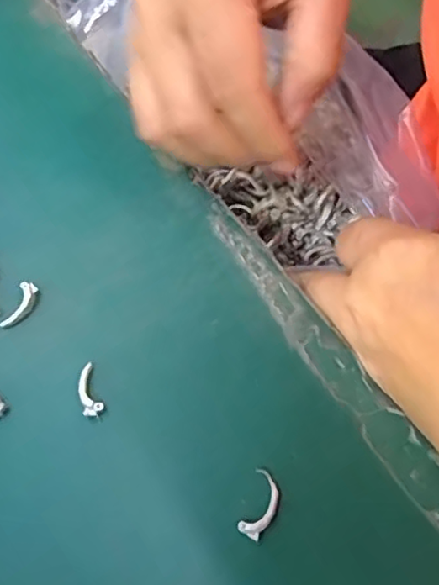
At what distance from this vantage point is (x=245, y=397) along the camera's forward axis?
223 millimetres

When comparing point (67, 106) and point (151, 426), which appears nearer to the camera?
point (151, 426)

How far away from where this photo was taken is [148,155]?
0.268m

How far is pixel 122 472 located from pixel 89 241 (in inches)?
3.72

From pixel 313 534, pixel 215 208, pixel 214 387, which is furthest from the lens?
pixel 215 208

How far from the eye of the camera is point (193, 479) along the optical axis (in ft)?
0.694

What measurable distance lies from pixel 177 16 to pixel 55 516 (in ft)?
0.582

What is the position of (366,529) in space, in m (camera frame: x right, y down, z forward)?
(0.051, 0.082, 0.205)

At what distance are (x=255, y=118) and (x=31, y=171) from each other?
0.338 ft

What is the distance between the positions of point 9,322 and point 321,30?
0.521ft

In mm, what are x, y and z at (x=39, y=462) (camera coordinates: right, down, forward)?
(-64, 61, 216)

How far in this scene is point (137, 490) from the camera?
0.211 metres

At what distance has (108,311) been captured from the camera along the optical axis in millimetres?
239

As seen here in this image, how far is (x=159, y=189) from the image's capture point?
26.2 cm

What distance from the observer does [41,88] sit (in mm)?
287

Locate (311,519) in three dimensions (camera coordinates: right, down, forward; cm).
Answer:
(3.2, 7.9, 20.5)

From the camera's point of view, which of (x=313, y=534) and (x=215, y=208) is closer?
(x=313, y=534)

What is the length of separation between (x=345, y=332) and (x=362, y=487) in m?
0.057

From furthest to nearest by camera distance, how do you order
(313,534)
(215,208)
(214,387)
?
1. (215,208)
2. (214,387)
3. (313,534)

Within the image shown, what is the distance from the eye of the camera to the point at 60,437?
0.219 m

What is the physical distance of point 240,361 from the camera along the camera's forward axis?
229 millimetres

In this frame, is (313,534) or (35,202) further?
(35,202)

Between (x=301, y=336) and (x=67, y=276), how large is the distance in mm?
95
